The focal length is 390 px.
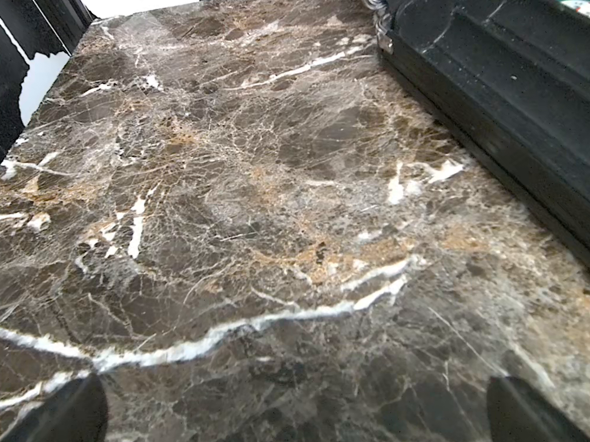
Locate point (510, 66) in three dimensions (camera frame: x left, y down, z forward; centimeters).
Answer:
(-12.4, -8.4, 21.9)

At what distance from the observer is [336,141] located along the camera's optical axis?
23.5 cm

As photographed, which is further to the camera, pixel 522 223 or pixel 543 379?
pixel 522 223

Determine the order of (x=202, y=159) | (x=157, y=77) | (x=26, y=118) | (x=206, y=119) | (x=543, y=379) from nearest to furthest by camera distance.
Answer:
1. (x=543, y=379)
2. (x=202, y=159)
3. (x=206, y=119)
4. (x=157, y=77)
5. (x=26, y=118)

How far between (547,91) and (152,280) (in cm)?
22.7

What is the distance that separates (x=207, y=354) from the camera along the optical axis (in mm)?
183

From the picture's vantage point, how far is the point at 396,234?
19.5cm

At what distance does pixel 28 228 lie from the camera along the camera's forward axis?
245 mm

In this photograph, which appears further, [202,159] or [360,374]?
[202,159]

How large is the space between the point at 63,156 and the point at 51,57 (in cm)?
19.3

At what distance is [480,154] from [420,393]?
0.114m

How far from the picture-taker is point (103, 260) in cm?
22.1

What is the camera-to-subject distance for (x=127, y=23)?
37.0 cm

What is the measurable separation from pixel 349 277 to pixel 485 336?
5.9cm

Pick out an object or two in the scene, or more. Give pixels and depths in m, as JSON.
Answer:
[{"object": "brown marble table", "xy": [227, 193], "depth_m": 0.230}]

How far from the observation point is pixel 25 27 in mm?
367

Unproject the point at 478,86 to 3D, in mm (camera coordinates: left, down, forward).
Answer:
(-105, -73, 219)

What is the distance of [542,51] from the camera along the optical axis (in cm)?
22.2
